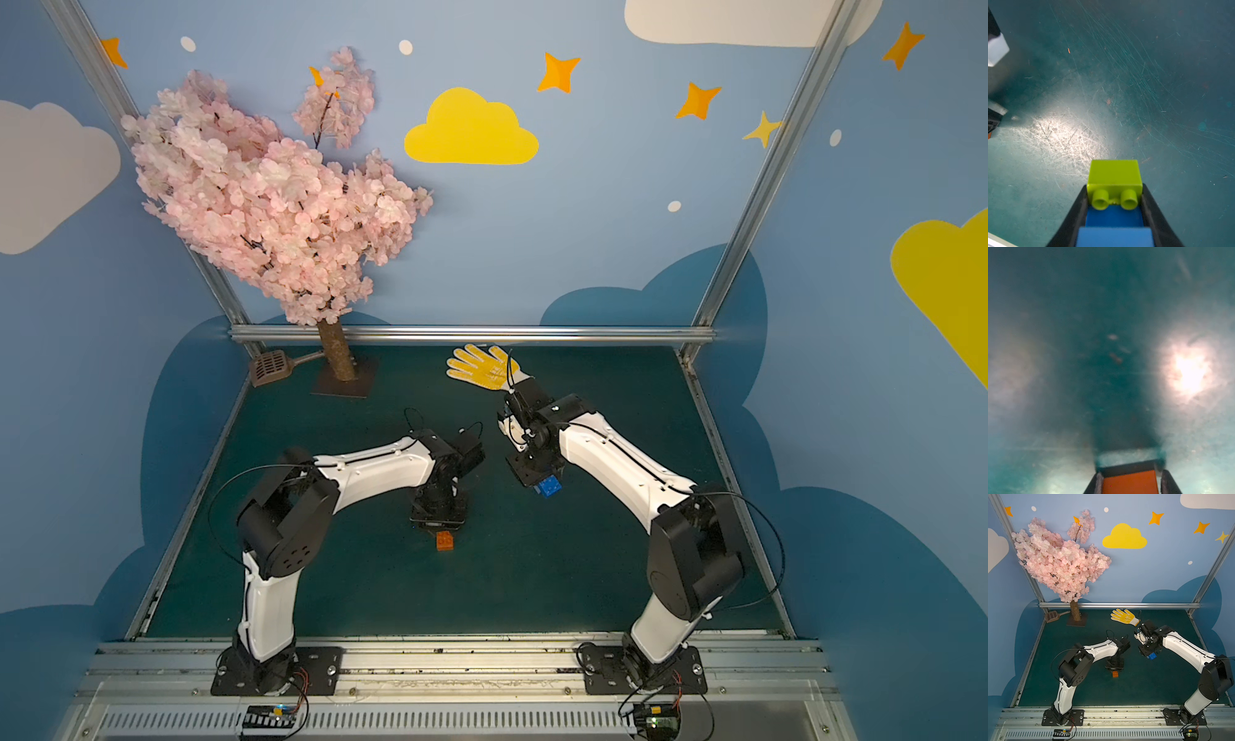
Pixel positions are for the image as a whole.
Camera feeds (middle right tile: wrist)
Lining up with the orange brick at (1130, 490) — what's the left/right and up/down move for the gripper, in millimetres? left by 1, down by 7
